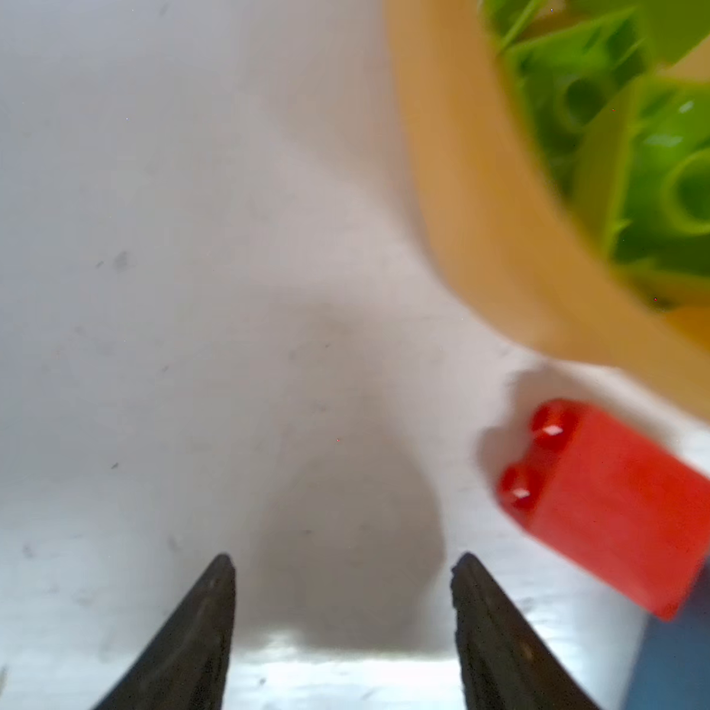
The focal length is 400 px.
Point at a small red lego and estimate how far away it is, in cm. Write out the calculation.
Pixel: (612, 503)
Edges: (573, 563), (652, 441)
Apparent span = √((652 − 573)² + (563 − 441)²) = 145 px
Actual span ≈ 3.3 cm
Distance from the camera = focal length × actual span / apparent span = 400 × 3.3 / 145 = 9.1 cm
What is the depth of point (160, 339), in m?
0.10
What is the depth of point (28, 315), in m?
0.10
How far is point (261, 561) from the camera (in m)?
0.10
